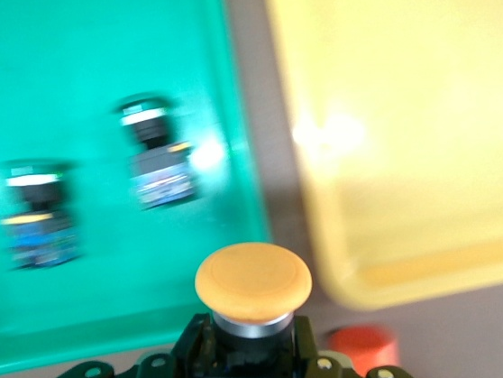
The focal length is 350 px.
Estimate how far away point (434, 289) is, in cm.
26.7
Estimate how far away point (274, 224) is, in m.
0.28
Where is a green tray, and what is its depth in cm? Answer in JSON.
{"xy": [68, 54], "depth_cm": 26.1}
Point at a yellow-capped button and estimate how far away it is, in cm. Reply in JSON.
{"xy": [251, 281], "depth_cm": 12.4}
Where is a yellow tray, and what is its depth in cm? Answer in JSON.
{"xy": [425, 95], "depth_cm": 27.1}
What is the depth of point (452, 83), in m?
0.27
